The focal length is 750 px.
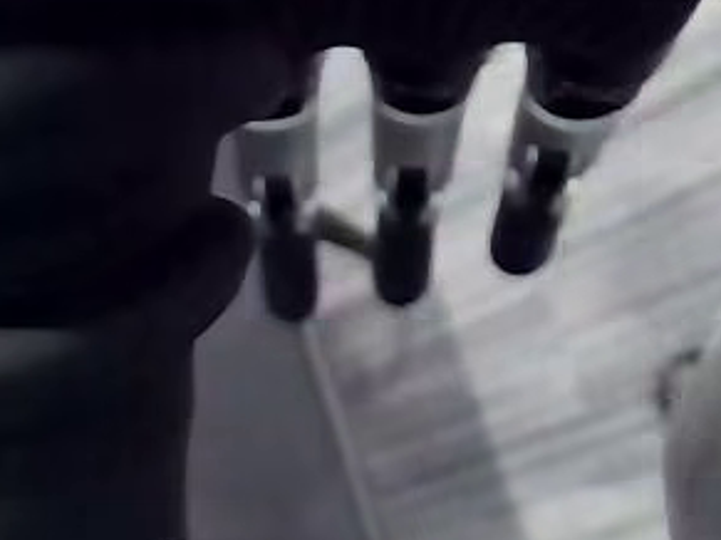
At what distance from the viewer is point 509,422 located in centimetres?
62.5

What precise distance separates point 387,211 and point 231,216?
10.6 cm

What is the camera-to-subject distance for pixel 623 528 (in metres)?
0.568

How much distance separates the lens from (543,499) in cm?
60.2

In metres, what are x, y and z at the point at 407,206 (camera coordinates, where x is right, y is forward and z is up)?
(0.010, 0.168, 0.014)

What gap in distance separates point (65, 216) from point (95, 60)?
1.0 cm

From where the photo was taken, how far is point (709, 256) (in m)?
0.560

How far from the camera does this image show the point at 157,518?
0.069 meters

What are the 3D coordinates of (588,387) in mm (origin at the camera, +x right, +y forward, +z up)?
(185, 595, -95)

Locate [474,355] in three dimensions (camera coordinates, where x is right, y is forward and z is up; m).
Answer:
(0.099, 0.646, -0.074)

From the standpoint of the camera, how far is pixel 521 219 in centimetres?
16.6

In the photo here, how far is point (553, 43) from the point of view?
94mm

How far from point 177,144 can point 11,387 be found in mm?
21

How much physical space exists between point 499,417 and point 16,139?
0.615 m

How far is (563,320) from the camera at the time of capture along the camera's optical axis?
2.005 ft

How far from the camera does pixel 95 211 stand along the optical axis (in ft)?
0.170
